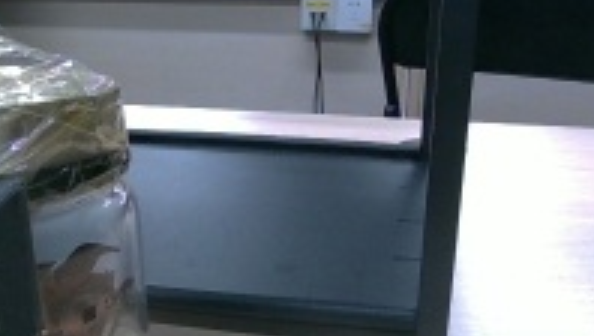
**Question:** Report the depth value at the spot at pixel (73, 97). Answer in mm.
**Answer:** 151 mm.

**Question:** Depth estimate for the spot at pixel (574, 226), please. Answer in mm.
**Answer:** 394 mm.

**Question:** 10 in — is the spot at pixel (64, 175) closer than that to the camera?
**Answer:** Yes.

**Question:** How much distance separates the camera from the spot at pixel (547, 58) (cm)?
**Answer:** 107.9 cm.

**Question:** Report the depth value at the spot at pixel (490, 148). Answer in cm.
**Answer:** 55.9 cm.

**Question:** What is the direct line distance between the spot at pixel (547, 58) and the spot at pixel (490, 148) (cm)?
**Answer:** 59.8 cm.

